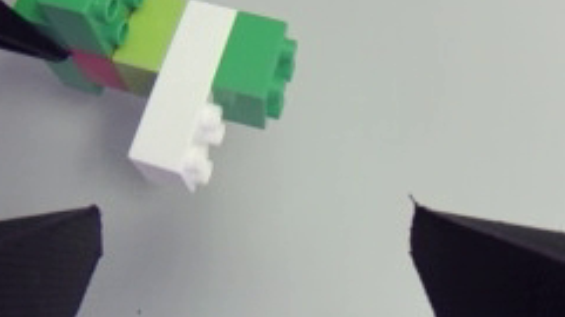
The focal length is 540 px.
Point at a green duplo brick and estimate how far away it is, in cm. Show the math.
Location: (254, 71)
Endpoints: (240, 121), (269, 19)
Size in pixels = sqrt((269 - 240)^2 + (121 - 19)^2) = 106 px
Actual size: about 3.8 cm
Depth = focal length * actual size / size in pixels = 540 * 3.8 / 106 = 19.4 cm
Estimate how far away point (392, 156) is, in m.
0.254
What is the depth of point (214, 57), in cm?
18.4
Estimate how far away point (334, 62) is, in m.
0.282
